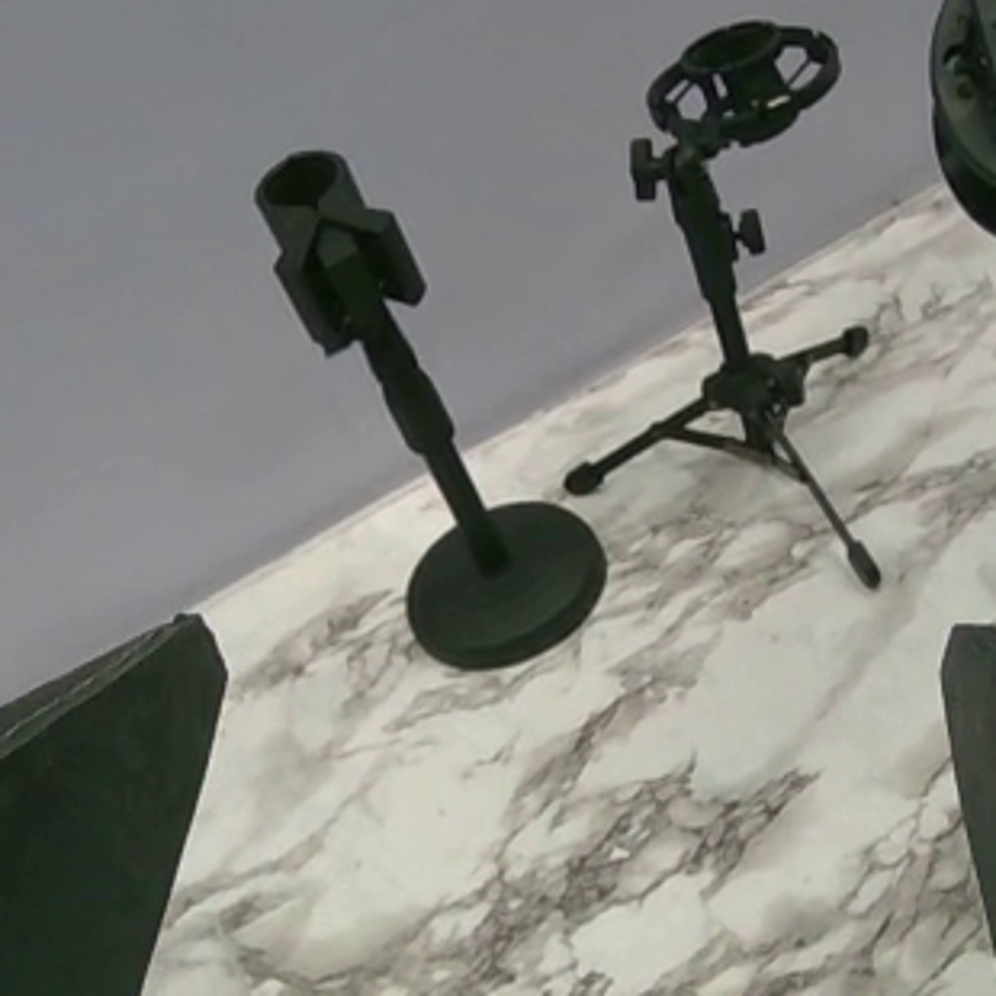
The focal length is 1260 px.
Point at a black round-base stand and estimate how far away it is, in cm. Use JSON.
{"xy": [515, 576], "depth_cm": 66.3}
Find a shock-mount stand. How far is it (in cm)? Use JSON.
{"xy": [750, 78], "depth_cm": 60.7}
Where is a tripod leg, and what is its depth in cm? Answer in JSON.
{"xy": [785, 454], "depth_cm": 65.3}
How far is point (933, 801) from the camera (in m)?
0.519
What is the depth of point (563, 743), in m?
0.593
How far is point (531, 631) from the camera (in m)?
0.635
